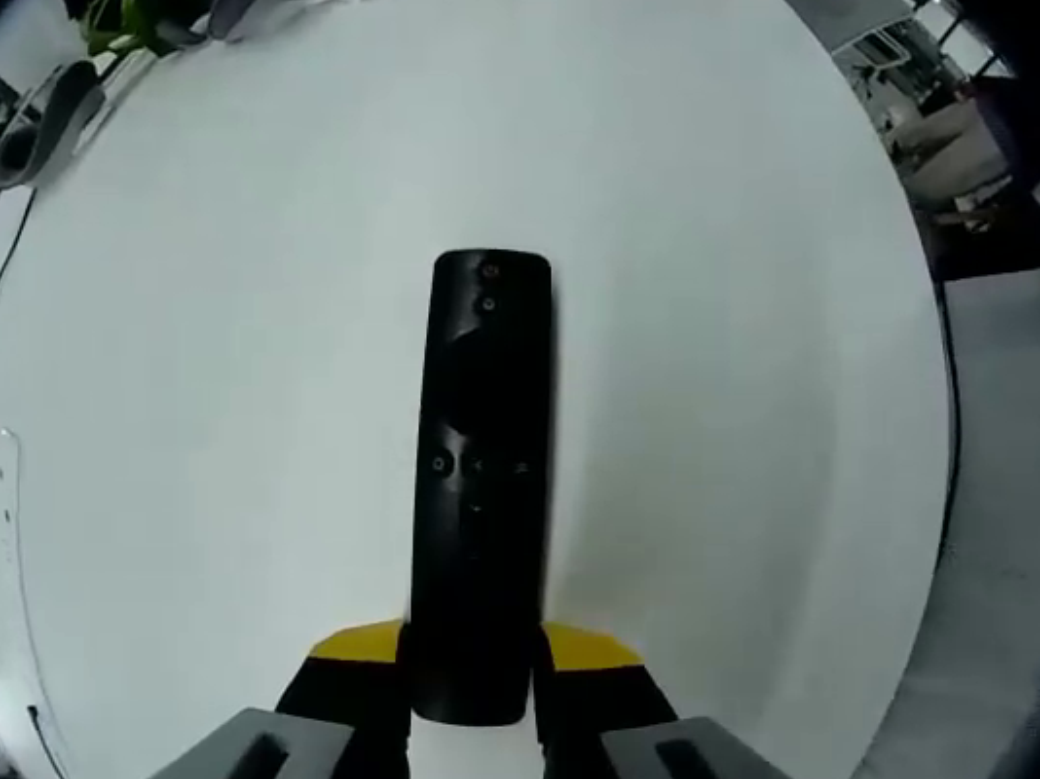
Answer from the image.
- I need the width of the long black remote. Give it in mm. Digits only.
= 36
